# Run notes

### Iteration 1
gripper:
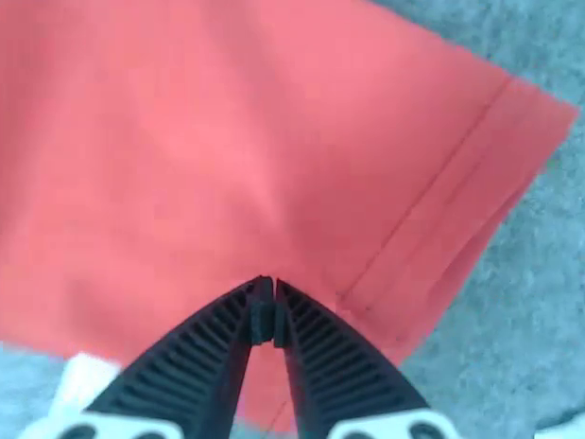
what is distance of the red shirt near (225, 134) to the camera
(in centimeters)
14.5 centimetres

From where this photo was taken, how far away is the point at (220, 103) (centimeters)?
14.2 centimetres

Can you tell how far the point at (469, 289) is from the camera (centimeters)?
16.6 centimetres


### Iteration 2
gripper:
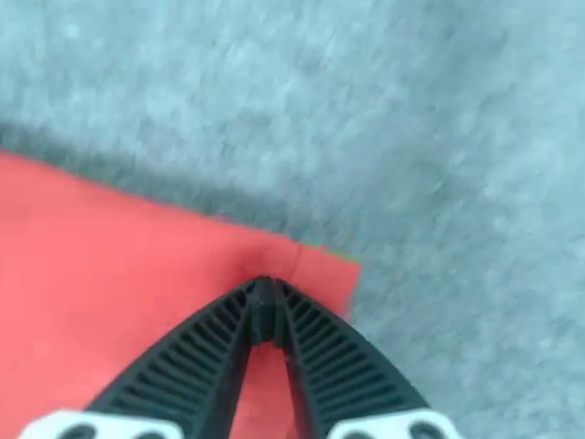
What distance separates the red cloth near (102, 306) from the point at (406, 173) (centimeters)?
11.3 centimetres

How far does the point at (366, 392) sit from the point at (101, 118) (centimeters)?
11.2 centimetres

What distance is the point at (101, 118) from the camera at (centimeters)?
13.6 centimetres


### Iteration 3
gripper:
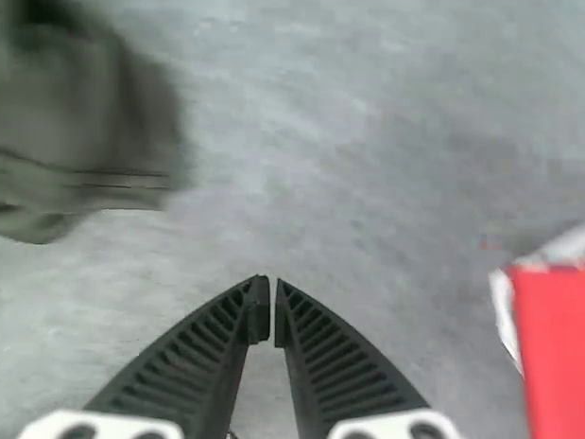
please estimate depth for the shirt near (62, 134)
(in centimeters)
19.5 centimetres

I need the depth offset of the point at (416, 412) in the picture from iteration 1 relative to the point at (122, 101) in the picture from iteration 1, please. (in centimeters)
-6.5 centimetres

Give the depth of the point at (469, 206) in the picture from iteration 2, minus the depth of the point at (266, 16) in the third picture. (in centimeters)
-7.5 centimetres

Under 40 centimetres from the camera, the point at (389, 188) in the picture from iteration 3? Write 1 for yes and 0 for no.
1

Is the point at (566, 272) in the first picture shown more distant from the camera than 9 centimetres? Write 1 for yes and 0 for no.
1

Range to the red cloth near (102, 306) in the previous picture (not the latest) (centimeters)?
13.5 centimetres

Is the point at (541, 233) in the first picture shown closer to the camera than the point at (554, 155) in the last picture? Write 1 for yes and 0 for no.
1

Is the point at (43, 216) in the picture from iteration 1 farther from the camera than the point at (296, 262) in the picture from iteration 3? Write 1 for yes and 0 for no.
0

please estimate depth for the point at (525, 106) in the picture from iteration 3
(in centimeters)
25.9 centimetres

